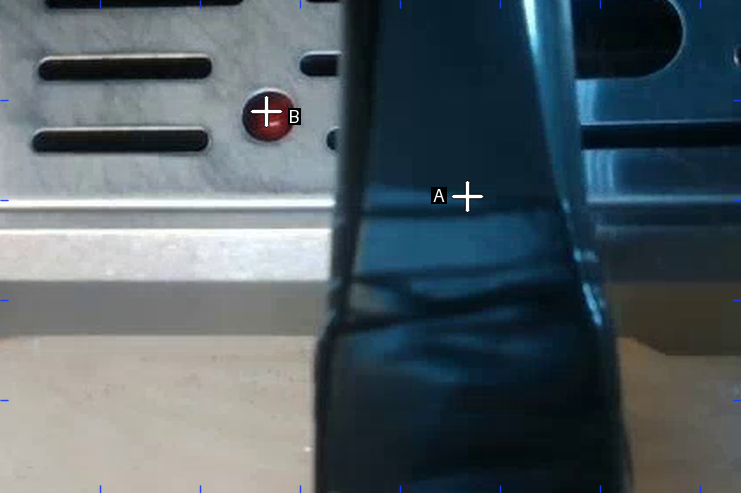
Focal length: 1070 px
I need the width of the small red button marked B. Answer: About 1.0 cm.
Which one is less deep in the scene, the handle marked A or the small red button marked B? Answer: The handle.
